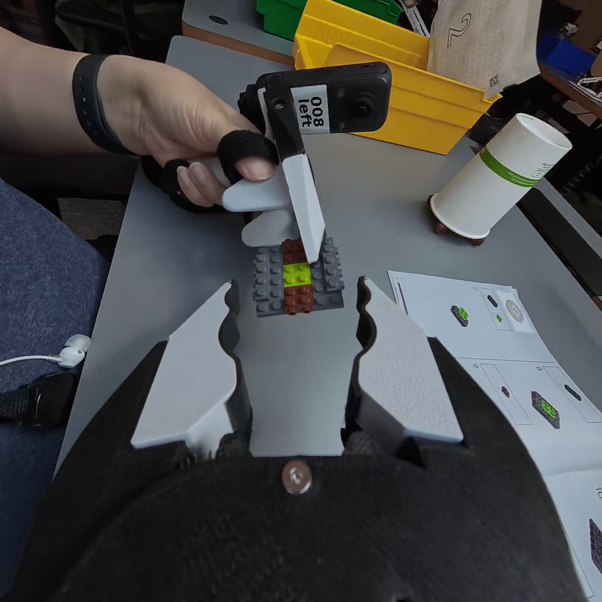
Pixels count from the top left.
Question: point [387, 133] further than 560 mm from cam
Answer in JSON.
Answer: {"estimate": false}

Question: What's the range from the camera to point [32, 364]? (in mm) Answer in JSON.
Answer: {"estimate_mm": 141}

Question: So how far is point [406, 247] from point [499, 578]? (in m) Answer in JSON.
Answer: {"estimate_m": 0.31}

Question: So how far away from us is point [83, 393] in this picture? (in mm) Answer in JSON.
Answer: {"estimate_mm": 154}

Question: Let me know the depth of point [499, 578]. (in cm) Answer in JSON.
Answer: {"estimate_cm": 4}

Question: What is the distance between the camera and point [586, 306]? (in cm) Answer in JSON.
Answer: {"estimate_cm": 34}

